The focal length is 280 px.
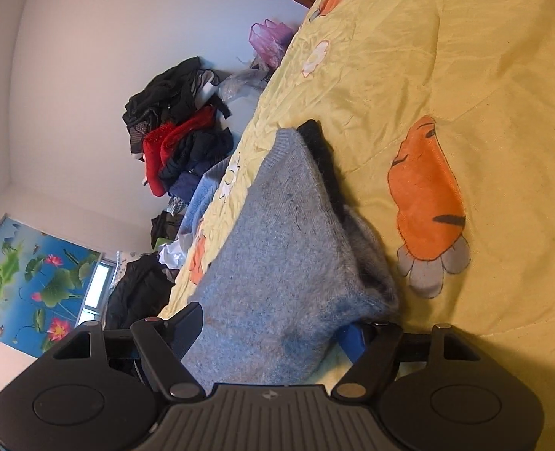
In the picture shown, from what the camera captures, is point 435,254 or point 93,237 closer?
point 435,254

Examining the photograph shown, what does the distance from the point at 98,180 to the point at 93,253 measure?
741 mm

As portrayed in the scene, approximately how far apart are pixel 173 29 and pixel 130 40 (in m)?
0.356

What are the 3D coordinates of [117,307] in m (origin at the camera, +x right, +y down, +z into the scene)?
(-0.595, 0.302, 0.906)

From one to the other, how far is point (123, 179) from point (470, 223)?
290.0cm

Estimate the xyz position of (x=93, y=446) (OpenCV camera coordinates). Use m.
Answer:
(-0.033, 0.039, 0.031)

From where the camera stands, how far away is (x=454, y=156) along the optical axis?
0.108m

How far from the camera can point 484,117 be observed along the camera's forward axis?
0.315ft

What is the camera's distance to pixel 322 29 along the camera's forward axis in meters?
0.351

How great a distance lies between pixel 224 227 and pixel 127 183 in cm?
251.5

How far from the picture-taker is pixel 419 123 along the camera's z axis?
0.447ft

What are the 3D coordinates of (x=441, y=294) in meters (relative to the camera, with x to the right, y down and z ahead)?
(0.068, 0.028, 0.101)

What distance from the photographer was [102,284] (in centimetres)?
226.5

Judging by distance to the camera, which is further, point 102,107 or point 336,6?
point 102,107

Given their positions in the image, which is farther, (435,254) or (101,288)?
(101,288)

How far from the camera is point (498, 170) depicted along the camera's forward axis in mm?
88

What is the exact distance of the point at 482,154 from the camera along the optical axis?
95mm

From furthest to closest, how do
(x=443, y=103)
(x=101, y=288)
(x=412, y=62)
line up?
(x=101, y=288)
(x=412, y=62)
(x=443, y=103)

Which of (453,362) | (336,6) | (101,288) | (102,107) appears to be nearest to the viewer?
(453,362)

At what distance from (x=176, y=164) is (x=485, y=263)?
1.672 metres

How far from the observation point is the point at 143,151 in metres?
1.778

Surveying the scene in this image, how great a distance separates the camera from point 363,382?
2.33 inches

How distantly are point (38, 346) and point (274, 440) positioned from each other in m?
2.595
